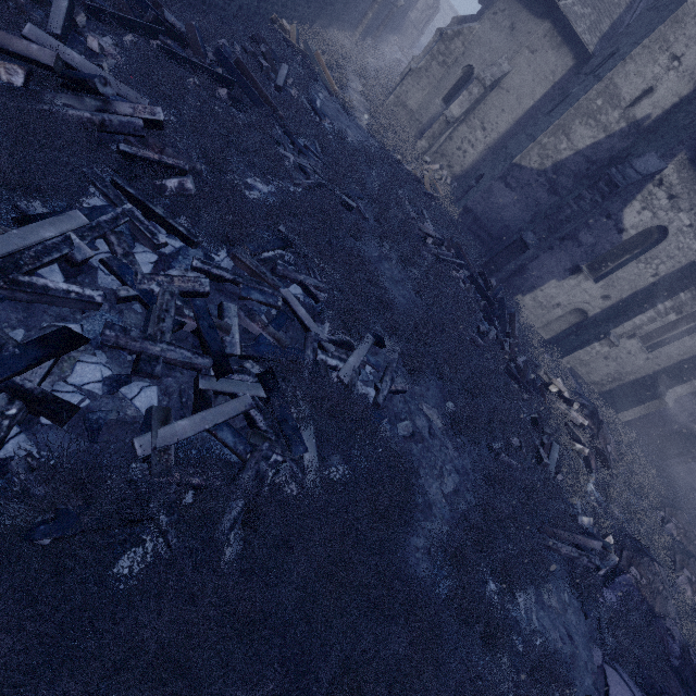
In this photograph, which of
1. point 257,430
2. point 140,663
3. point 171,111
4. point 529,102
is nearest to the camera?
point 140,663

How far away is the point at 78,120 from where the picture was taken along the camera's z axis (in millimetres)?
4562

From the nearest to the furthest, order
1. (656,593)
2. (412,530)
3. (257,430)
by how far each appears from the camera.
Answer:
(257,430)
(412,530)
(656,593)

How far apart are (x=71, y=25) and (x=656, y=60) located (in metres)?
16.0

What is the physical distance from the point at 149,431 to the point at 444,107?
66.2 ft

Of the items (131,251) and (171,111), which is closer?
(131,251)

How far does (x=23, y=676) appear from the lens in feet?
7.39

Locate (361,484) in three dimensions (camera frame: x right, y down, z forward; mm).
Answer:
(184, 1845, 4703)

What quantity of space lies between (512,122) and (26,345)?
65.4 ft

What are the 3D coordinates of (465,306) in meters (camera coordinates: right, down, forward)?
(3.33, -1.18, 9.81)

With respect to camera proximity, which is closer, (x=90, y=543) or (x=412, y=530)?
(x=90, y=543)

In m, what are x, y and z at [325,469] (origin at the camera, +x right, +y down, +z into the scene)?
(-0.29, 1.56, 4.48)

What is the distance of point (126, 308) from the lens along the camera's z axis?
4.07m

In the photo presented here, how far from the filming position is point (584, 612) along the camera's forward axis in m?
6.72

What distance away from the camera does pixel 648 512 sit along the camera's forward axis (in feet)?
38.9

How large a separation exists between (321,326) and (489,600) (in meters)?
4.78

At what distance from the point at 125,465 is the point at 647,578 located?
1105 centimetres

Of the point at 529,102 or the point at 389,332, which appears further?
the point at 529,102

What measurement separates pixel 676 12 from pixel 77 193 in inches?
660

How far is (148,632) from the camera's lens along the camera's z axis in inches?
104

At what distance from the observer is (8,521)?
8.31 ft

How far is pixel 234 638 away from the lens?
9.55 feet

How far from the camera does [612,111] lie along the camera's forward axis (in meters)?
12.2
